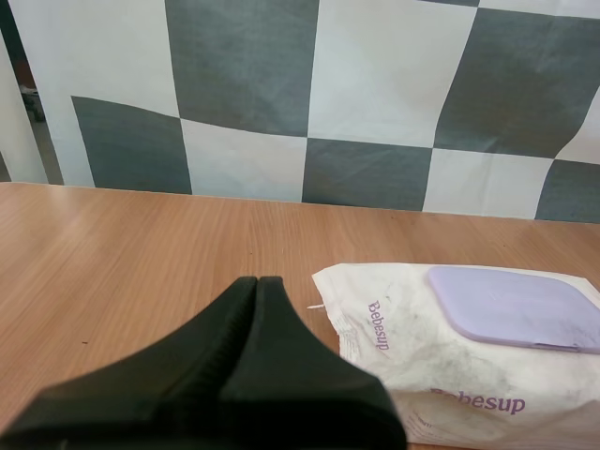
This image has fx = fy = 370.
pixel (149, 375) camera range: 6.2 centimetres
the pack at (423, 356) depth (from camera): 19.8 centimetres
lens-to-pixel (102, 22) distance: 38.4 centimetres
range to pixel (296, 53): 39.6 centimetres
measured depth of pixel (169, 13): 37.6 centimetres
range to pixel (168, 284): 32.1 centimetres
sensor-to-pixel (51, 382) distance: 23.7 centimetres
